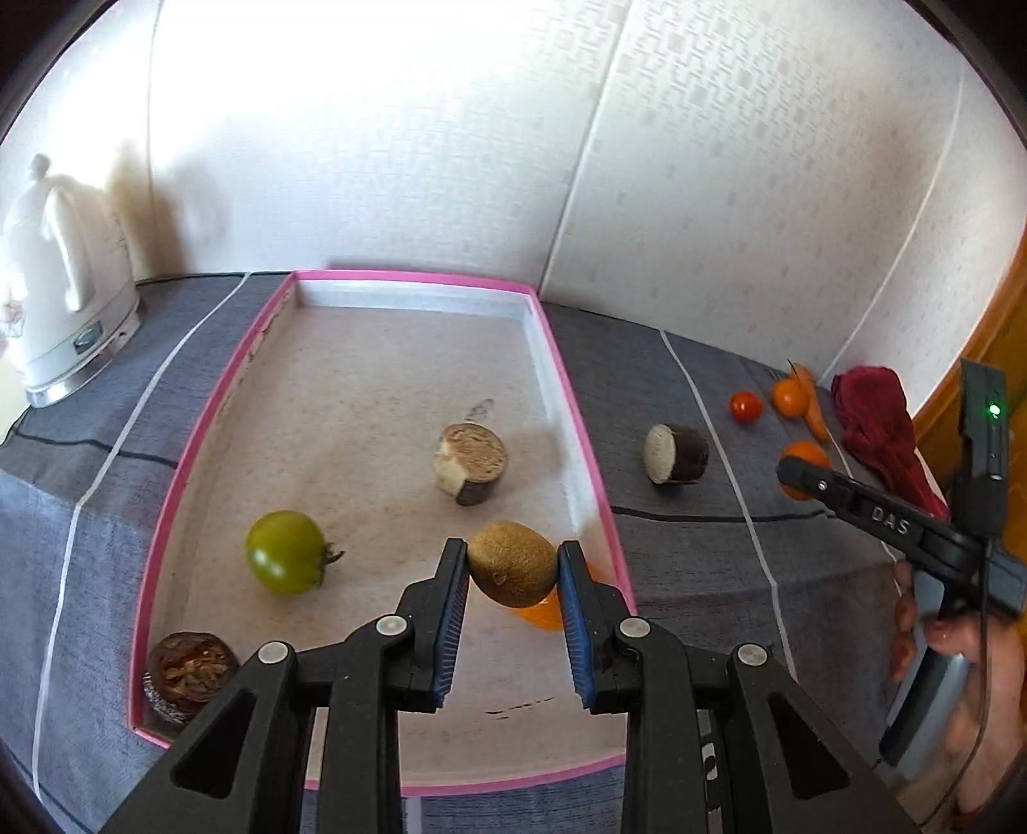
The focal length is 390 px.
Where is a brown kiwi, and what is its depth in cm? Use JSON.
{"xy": [512, 563], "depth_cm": 10.5}
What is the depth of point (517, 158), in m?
0.236
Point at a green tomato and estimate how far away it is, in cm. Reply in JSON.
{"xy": [286, 550], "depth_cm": 12.2}
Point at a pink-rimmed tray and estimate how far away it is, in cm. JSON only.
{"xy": [524, 417], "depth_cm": 23.3}
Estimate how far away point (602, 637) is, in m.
0.074
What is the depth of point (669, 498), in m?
0.217
